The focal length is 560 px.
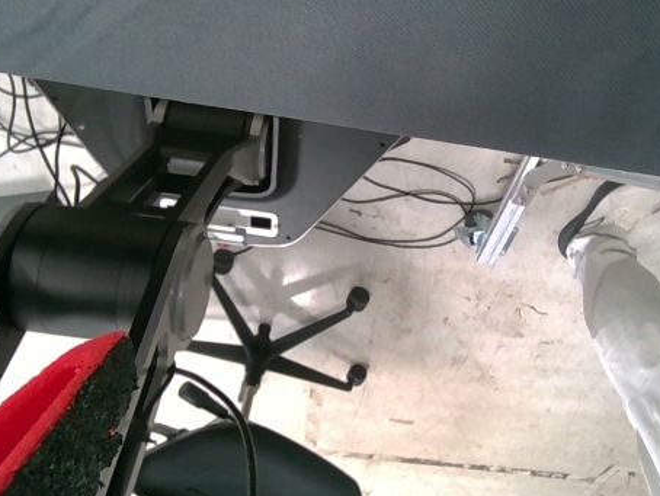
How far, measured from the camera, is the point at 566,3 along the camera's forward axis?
0.549ft

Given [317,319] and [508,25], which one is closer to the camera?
[508,25]

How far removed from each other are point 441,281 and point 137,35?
147.9cm

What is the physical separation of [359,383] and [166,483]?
2.449ft

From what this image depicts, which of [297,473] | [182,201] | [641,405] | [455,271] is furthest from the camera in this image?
[455,271]

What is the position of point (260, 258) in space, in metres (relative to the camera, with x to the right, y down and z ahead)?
(-0.196, 0.027, 1.628)

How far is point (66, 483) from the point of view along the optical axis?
0.078 metres

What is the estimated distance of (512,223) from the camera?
50.35 inches

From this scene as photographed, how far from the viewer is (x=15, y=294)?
0.500 metres

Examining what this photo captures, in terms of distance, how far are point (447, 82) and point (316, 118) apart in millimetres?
49

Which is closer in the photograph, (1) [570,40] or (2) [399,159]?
(1) [570,40]

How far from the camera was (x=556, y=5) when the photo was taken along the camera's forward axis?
168 millimetres

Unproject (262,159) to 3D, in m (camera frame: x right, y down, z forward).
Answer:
(-0.107, -0.142, 0.898)

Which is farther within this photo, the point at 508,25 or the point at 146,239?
the point at 146,239

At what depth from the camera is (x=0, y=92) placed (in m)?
1.280

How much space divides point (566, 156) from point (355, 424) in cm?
213.0

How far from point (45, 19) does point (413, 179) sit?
122.2 cm

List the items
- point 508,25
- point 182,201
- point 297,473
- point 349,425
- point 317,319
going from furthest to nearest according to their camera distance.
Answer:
point 349,425
point 317,319
point 297,473
point 182,201
point 508,25

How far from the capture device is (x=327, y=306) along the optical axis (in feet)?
5.691

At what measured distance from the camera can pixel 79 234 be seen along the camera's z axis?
51.3cm

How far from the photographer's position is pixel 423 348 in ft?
6.018

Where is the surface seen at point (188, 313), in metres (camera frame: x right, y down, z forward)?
(-0.133, 0.061, 0.539)

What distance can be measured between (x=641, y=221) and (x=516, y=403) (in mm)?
909
